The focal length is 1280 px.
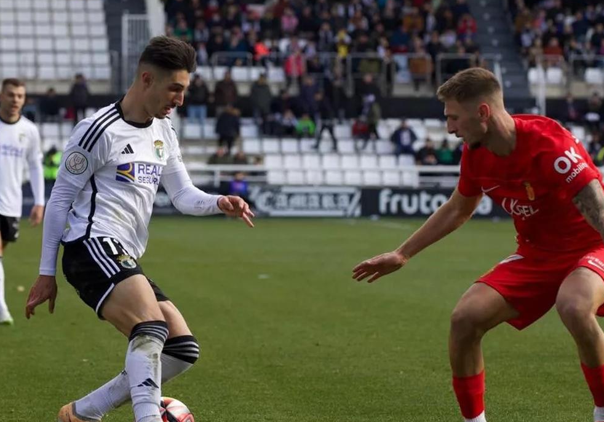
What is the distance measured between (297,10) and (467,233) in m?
14.7

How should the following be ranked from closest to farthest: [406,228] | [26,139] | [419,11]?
[26,139]
[406,228]
[419,11]

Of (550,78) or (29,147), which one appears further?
(550,78)

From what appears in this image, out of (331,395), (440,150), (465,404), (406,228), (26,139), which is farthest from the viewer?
(440,150)

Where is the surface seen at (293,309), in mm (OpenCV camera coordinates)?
(-93, 1028, 13335)

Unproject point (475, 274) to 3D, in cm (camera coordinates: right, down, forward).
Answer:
(232, 85, 1714)

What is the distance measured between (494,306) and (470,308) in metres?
0.12

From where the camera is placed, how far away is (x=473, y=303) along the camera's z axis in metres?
6.25

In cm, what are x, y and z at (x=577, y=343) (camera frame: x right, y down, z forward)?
(133, 64, 618)

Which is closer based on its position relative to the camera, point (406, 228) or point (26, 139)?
point (26, 139)

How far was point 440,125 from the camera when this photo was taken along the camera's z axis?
36.4 m

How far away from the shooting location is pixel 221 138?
3364 cm

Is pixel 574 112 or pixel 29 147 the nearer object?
pixel 29 147

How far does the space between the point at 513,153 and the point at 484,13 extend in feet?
121

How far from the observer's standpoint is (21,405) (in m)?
7.92

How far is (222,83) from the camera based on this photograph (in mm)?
34687

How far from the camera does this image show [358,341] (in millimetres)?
10893

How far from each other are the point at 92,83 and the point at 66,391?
28558mm

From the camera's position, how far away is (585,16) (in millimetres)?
40368

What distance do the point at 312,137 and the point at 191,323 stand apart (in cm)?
2334

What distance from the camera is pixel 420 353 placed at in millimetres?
10192

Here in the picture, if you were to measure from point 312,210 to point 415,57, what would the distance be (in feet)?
26.4

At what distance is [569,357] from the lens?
32.7ft
